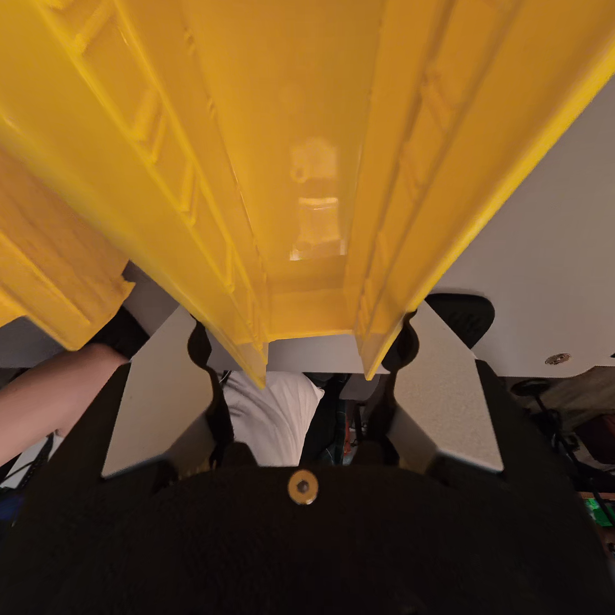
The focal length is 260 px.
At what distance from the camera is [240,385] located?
604 millimetres

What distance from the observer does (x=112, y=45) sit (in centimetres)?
6.6

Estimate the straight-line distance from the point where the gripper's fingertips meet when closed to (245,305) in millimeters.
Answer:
41

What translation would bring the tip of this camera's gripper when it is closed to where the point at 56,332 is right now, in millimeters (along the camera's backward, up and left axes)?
(-46, -32, 192)

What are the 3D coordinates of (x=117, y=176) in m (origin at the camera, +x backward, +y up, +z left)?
(-0.064, 0.032, 0.047)

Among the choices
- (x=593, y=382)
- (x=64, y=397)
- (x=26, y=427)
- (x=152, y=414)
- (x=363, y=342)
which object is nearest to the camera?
(x=152, y=414)

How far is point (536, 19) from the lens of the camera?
0.165 ft

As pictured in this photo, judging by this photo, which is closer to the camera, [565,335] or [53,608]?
[53,608]

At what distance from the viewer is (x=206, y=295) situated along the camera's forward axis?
0.105 metres

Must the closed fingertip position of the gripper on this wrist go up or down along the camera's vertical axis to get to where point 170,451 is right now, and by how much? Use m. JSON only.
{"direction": "down", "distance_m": 0.047}

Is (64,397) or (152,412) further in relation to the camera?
(64,397)

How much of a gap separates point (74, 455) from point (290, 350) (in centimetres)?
37.7

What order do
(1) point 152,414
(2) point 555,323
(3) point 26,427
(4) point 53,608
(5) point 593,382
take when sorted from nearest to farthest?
(4) point 53,608
(1) point 152,414
(3) point 26,427
(2) point 555,323
(5) point 593,382

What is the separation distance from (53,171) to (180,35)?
0.317 ft

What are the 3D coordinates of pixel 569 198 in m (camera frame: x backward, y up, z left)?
(-0.242, 0.103, -0.245)

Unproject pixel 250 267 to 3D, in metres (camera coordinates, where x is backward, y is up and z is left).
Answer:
(-0.184, 0.028, 0.041)

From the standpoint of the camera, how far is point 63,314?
205 mm

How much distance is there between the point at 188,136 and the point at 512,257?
1.106ft

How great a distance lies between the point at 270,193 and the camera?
0.184 m

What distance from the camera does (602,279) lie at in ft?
1.023

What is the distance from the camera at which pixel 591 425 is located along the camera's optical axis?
2.323 m

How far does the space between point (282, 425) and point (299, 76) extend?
2.030 feet

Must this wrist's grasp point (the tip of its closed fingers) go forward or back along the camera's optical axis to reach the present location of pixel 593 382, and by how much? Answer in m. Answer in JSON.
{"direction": "forward", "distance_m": 1.710}

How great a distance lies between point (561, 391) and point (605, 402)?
0.499 metres

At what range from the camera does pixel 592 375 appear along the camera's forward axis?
5.866 ft

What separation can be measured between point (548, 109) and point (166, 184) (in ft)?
0.323

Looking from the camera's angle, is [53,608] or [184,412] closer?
[53,608]
